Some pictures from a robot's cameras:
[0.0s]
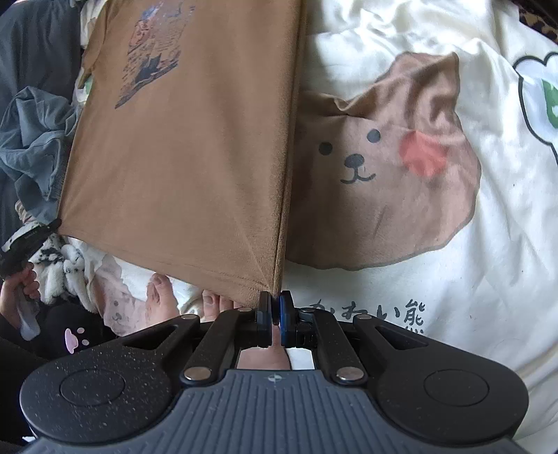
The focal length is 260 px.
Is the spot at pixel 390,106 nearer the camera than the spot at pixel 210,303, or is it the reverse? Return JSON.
{"value": "spot at pixel 390,106"}

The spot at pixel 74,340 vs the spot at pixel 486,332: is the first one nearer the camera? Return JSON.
{"value": false}

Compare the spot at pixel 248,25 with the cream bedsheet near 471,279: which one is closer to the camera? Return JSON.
{"value": "cream bedsheet near 471,279"}

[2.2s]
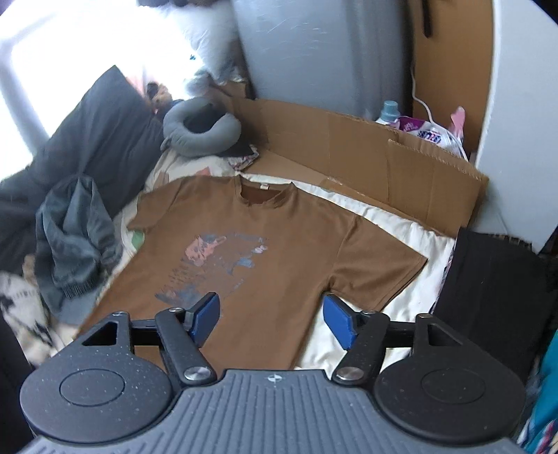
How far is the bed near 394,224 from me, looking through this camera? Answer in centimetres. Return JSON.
{"value_cm": 58.9}

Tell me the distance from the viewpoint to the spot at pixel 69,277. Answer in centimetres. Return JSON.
{"value_cm": 62.3}

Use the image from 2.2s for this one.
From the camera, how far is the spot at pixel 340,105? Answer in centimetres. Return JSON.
{"value_cm": 63.6}

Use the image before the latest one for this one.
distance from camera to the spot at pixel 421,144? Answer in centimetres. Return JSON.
{"value_cm": 14.2}

